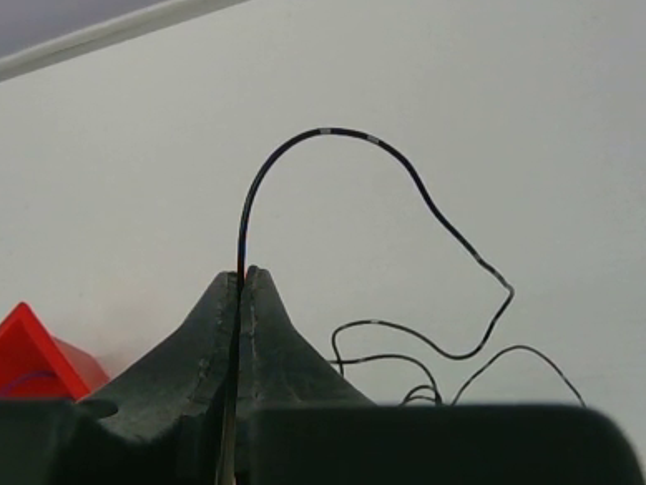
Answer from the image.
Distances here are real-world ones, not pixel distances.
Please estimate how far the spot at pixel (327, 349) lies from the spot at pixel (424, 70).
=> Somewhere around 22cm.
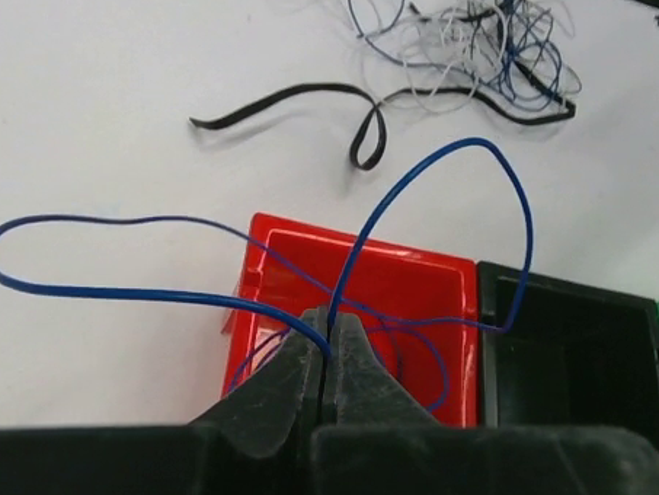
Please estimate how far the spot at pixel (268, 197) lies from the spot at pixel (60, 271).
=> Somewhere around 13cm.
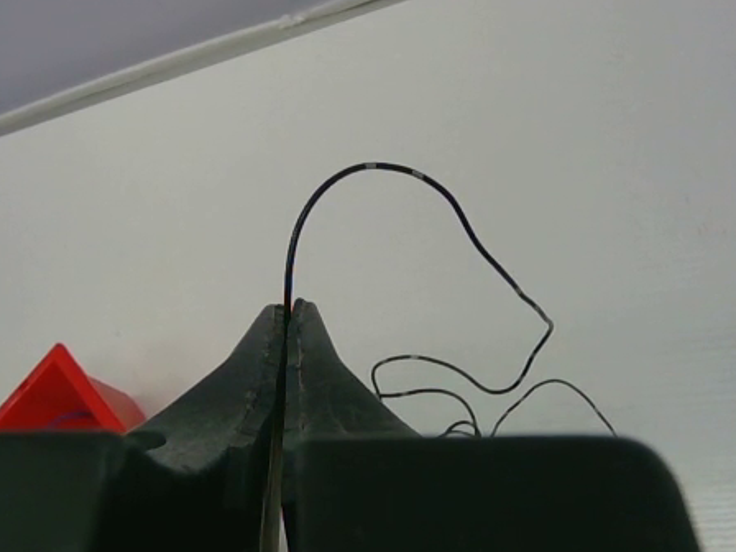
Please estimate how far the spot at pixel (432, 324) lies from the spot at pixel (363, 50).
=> Somewhere around 27cm.
